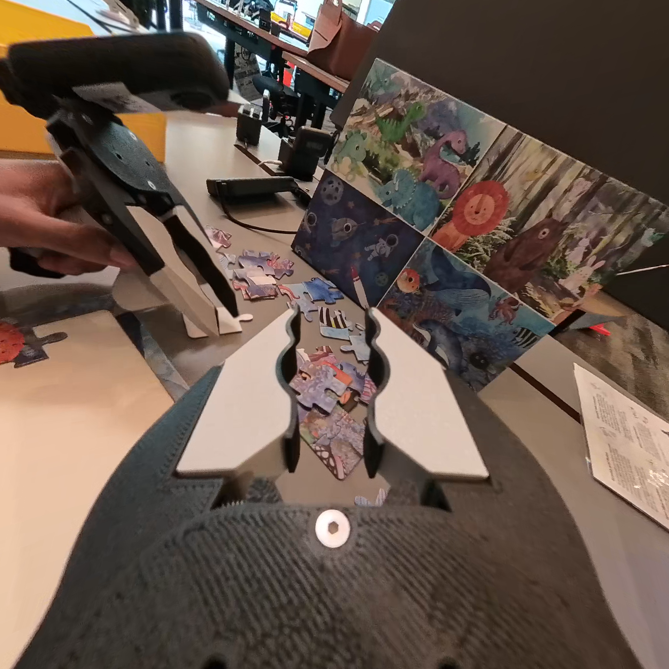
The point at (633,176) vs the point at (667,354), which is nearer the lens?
the point at (633,176)
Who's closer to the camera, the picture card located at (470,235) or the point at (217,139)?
the picture card located at (470,235)
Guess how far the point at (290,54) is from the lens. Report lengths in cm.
180.2 cm
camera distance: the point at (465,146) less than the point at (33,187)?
no
